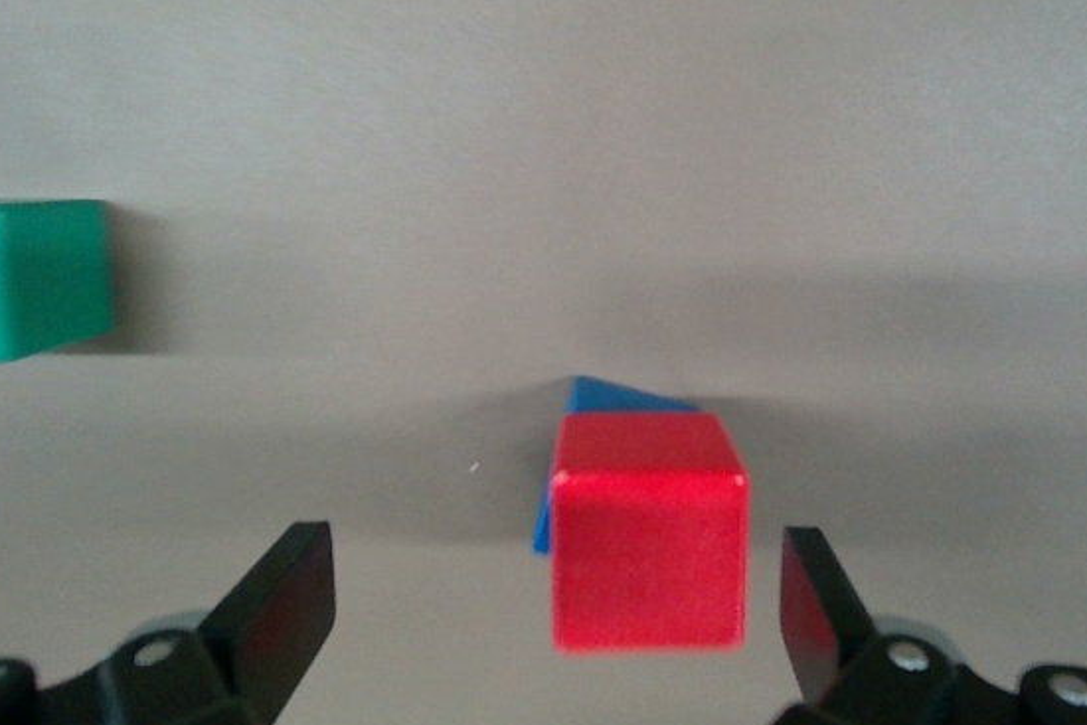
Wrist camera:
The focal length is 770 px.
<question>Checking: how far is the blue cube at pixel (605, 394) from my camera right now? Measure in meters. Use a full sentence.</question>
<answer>The distance between the lens and the blue cube at pixel (605, 394) is 0.280 meters.</answer>
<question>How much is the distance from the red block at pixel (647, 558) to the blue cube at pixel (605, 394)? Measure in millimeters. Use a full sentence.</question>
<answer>The red block at pixel (647, 558) and the blue cube at pixel (605, 394) sit about 95 millimeters from each other.</answer>
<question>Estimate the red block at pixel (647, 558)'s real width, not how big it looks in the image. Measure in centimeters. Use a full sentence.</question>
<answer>The breadth of the red block at pixel (647, 558) is about 4.8 centimeters.</answer>
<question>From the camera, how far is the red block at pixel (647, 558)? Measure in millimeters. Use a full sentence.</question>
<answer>Looking through the camera, the red block at pixel (647, 558) is about 189 millimeters away.</answer>
